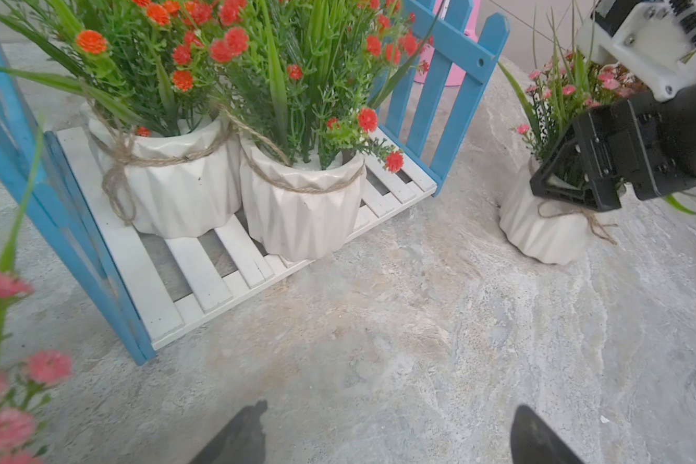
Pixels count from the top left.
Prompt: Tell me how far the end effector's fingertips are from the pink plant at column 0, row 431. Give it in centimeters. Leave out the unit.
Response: 8.7

